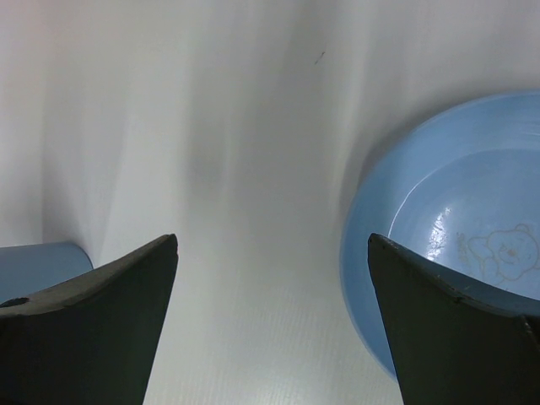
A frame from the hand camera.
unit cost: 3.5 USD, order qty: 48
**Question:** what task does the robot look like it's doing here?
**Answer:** It looks like a tabletop pick-and-place job with dishes, though the open gripper isn't holding anything yet.

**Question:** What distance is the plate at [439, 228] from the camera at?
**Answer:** 21.4 centimeters

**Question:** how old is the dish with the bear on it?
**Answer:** Can't tell its age from a photo.

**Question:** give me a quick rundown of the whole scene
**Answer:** The view looks onto a pale, whitish surface with two dark gripper fingers coming in from the bottom corners. A shiny blue plate with a faint bear drawing is on the right, cut off by the frame. Part of another blue object shows at the left edge, and there's a small dark mark on the surface near the top.

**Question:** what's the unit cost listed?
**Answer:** 3.5 USD

